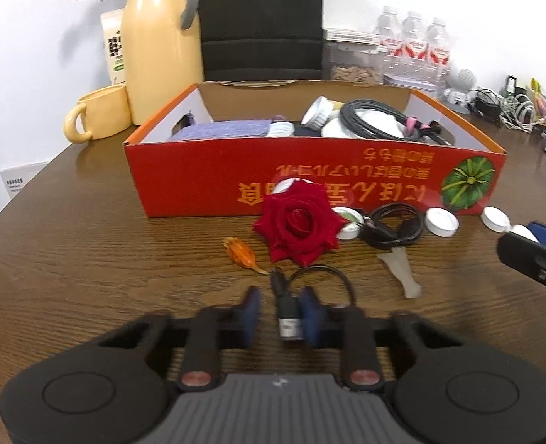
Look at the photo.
Estimate depth: the surface at 130,227. In cm, please. Digits only.

23.6

Estimate the distance that separates the surface at 491,222 and the surface at 67,305. In cm, please. Digits only.

37.0

What distance separates the surface at 524,282 from the camera? In cm, please. Digits only.

16.8

Any idea how far the surface at 130,227 is from the surface at 78,109? In cm, please. Digits only.

30.6

How far off is the surface at 430,255 from the surface at 524,282? In cm, please. Digits only.

9.7

Which would the camera see as farther away: the surface at 491,222 or the surface at 264,35?

surface at 264,35

Compute the depth of the surface at 78,109 in camera coordinates. In cm, please. Digits only.

37.3

Estimate the camera's range to the surface at 67,305. In cm, please. Digits only.

16.7

